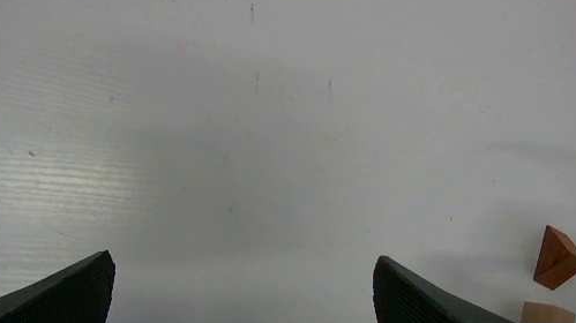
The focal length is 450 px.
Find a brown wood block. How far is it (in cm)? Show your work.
Location: (561, 262)
Edge pixels: (547, 286), (570, 240)
Size in the image = √((570 - 547)² + (286 - 240)²) = 51 px
Physical size ≈ 4.8 cm
Depth = focal length · physical size / size in the image = 450 · 4.8 / 51 = 42.4 cm
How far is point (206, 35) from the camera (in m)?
0.345
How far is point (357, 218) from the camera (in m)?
0.376
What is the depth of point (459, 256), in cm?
40.8
